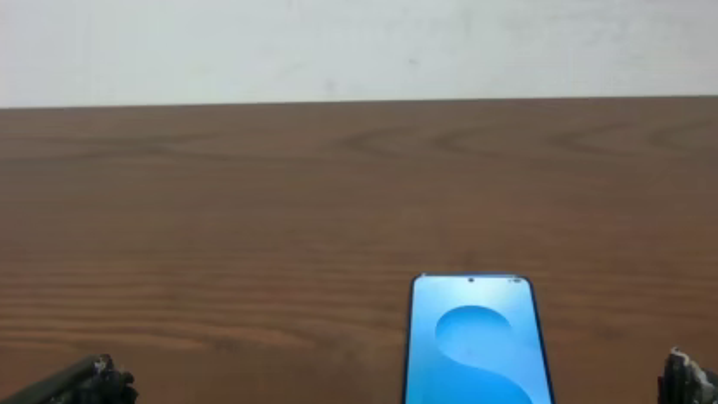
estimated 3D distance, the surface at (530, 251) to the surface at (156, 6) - 0.433 meters.
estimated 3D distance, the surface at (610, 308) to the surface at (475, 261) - 0.089 meters.
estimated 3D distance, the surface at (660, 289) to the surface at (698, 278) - 0.030 meters.
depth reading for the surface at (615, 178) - 0.451 meters.
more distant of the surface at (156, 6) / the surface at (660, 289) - The surface at (156, 6).
